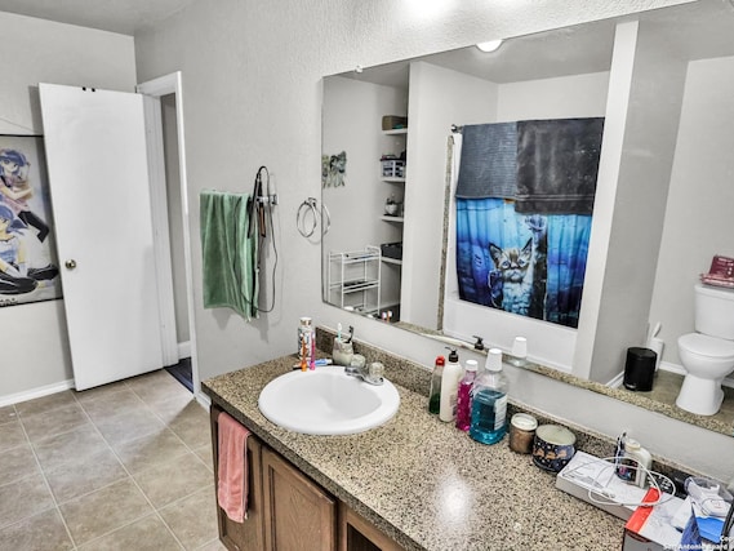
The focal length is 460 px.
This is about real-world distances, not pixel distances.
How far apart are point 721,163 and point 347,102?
1.19m

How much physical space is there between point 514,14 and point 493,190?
464 mm

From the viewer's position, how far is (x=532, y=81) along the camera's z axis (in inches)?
48.8

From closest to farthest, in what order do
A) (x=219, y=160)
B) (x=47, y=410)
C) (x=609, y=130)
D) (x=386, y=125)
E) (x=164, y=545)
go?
(x=609, y=130), (x=386, y=125), (x=164, y=545), (x=219, y=160), (x=47, y=410)

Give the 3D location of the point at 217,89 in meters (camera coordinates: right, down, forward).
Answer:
(-0.79, -0.98, 2.40)

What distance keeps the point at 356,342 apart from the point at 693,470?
1114 mm

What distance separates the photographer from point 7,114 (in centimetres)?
277

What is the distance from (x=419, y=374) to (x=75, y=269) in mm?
2554

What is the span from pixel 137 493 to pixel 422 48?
2345 millimetres

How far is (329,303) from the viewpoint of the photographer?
1956 millimetres

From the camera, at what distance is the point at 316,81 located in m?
1.84

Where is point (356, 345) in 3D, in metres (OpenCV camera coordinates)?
(-0.04, 0.28, 1.82)

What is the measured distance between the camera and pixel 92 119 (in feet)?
9.58

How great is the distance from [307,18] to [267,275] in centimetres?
115

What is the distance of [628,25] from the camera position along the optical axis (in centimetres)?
107

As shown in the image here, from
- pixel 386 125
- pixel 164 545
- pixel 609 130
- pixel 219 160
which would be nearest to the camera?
pixel 609 130

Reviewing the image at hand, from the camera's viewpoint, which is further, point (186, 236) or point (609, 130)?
point (186, 236)

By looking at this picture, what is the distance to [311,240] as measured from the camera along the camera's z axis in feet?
6.53

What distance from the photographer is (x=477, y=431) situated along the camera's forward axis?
4.28ft

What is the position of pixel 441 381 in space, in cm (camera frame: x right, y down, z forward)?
(23, 32, 141)

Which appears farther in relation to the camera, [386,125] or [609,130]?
[386,125]

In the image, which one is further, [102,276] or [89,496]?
[102,276]

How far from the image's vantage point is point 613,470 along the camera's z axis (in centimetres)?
113
